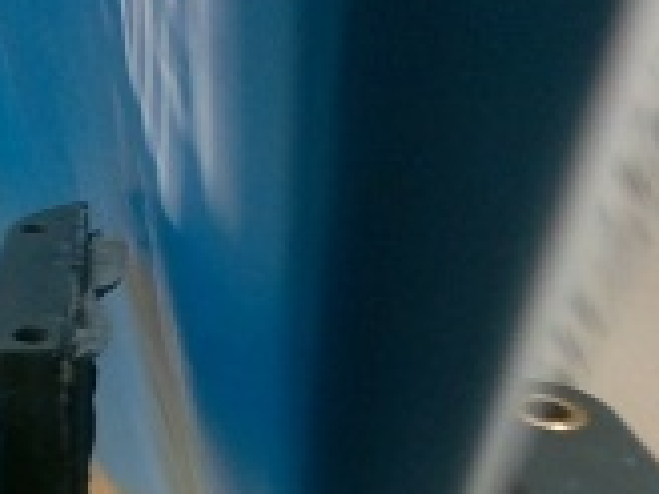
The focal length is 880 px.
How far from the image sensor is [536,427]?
8.2 centimetres

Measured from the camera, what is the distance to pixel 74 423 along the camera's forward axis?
0.079 metres

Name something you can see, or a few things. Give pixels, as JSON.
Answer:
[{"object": "blue cover", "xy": [223, 122]}]

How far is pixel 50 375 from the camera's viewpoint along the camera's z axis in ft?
0.249

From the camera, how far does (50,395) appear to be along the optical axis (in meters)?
0.076

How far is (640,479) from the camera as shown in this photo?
0.250ft

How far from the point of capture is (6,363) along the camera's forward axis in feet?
0.247

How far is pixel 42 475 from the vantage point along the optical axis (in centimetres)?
7.7
